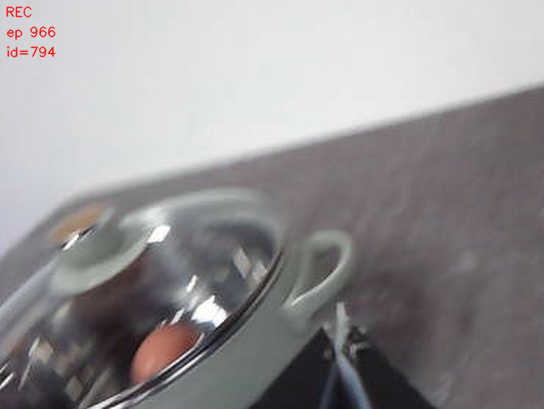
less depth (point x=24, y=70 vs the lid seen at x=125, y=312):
the lid seen at x=125, y=312
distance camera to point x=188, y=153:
1.018 m
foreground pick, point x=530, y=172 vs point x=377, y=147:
point x=530, y=172
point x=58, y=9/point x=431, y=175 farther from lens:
point x=58, y=9
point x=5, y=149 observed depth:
1.140 m
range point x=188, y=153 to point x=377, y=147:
0.341 m
